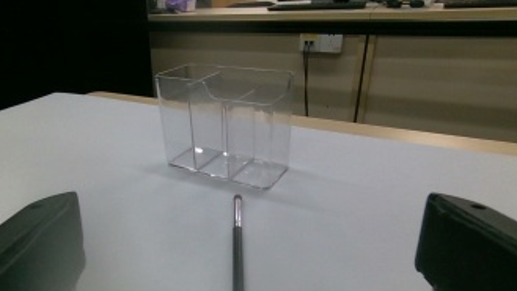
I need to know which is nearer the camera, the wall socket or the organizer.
the organizer

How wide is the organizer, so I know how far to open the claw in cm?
13.1 cm

